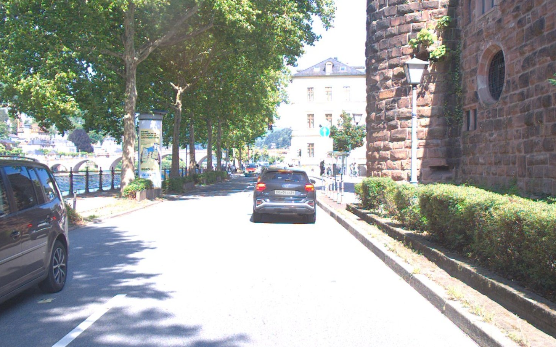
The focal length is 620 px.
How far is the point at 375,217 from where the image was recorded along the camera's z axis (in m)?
14.7

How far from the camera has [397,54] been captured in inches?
1051

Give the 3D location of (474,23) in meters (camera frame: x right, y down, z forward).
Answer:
(7.66, -5.56, 23.80)

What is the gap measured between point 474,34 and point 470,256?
17.5 meters

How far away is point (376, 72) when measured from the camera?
91.9 ft

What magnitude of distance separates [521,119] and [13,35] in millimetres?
21861

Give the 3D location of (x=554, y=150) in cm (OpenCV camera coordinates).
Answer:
(784, -62, 1732)

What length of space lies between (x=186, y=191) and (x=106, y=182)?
4.62 meters

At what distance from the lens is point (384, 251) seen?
10.7 metres

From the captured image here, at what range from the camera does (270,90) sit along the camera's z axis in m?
56.7

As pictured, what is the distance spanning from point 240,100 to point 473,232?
57127 mm

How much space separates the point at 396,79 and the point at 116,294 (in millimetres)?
21245

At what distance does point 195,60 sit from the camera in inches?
1654

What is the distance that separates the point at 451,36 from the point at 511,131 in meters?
6.55

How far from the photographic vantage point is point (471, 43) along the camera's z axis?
949 inches

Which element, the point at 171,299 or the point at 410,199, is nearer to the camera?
the point at 171,299

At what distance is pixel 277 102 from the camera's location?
61.1m

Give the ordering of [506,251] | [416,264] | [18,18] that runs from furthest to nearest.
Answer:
1. [18,18]
2. [416,264]
3. [506,251]

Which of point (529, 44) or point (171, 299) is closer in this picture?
point (171, 299)

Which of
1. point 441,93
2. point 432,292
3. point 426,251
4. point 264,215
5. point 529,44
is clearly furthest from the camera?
point 441,93

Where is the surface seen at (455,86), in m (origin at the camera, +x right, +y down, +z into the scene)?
(7.39, -3.43, 25.40)

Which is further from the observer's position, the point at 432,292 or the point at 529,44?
the point at 529,44

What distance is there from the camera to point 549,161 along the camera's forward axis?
17.6 metres
